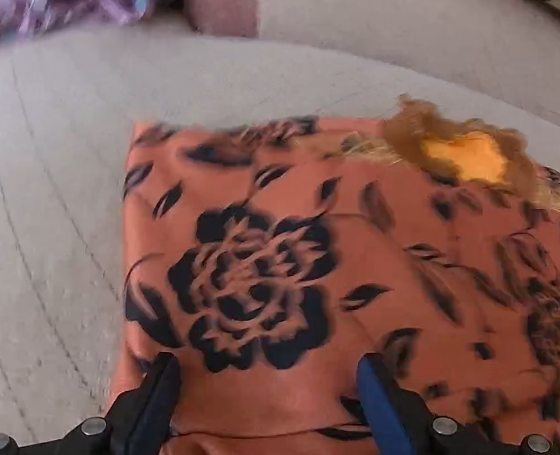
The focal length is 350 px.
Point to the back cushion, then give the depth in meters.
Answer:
(379,26), 0.380 meters

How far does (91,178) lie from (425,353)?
208 millimetres

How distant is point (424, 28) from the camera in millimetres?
383

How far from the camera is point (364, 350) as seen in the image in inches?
4.91

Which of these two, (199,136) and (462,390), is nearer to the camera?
(462,390)

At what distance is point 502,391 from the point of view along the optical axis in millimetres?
118

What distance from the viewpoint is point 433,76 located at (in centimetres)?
42.6

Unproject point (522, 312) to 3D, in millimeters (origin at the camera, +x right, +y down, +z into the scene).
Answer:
(134, 41, 151)

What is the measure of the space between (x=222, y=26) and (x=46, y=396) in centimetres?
42.2

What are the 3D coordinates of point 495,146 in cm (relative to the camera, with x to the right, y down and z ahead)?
(19.1, -7.8, 26.0)

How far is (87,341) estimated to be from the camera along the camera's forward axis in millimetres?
129

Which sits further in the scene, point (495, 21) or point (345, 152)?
point (495, 21)

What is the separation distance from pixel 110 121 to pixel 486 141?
0.31 meters

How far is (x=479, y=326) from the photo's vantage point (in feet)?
0.46

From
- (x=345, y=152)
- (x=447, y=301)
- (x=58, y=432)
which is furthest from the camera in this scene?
(x=345, y=152)

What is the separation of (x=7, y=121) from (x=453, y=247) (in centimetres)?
36.0

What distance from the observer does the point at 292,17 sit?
0.36m

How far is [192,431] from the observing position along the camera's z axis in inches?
3.86
